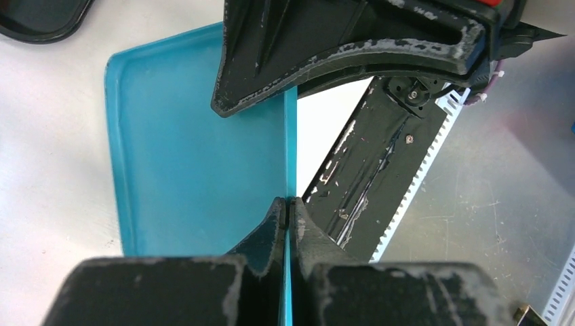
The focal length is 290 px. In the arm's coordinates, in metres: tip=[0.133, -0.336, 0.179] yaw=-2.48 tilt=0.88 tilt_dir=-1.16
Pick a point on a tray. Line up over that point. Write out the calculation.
Tray: pixel (204, 166)
Going straight down, the gripper lands at: (244, 176)
Gap right in the picture ≈ -0.041 m
Gap up in the picture ≈ 0.016 m
Picture right, in the arm's axes = (cos(yaw), sin(yaw)) = (cos(-2.48), sin(-2.48)) = (-0.789, -0.614)
Picture up, in the arm's axes = (-sin(yaw), cos(yaw)) = (0.614, -0.789)
Move = gap right × picture right + gap up × picture up = -0.041 × (-0.789, -0.614) + 0.016 × (0.614, -0.789) = (0.042, 0.013) m
New position = tip + move = (0.133, -0.336) + (0.042, 0.013) = (0.175, -0.323) m
Length of the move = √(0.042² + 0.013²) = 0.044 m
Lined up before the move (within 0.02 m)? 0.044 ≥ 0.02, so no
